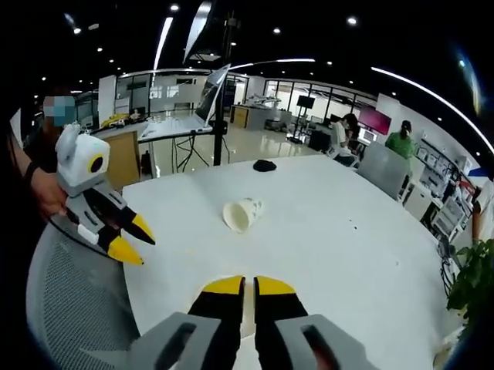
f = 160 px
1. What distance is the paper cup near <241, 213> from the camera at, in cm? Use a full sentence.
In camera coordinates, the paper cup near <241, 213> has a depth of 34.8 centimeters.
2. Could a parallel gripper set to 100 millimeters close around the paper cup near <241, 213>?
yes
